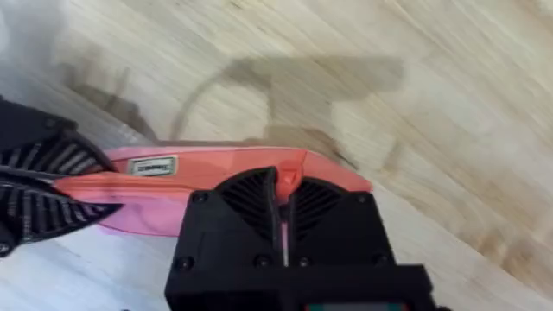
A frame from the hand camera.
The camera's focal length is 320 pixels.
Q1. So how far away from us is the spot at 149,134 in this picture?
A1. 11.6 inches

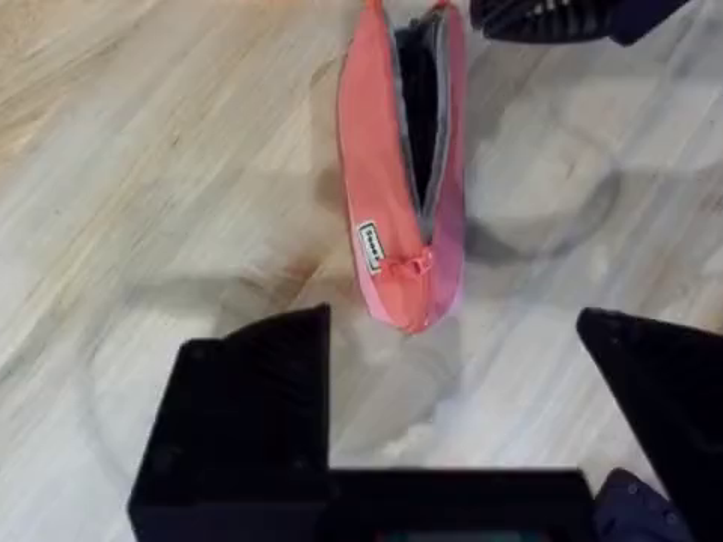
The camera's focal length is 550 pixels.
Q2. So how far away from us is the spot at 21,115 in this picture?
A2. 15.6 inches

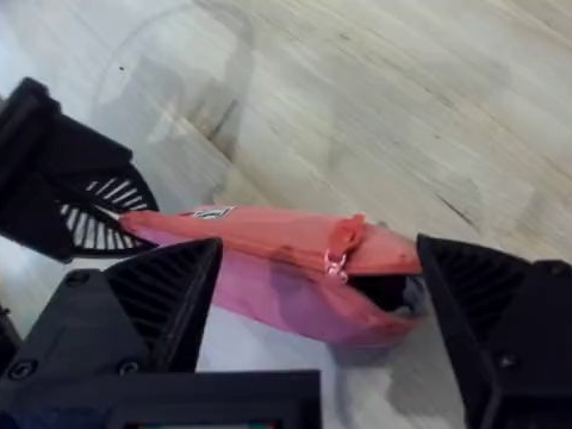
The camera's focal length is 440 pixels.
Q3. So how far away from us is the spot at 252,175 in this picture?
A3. 15.1 inches

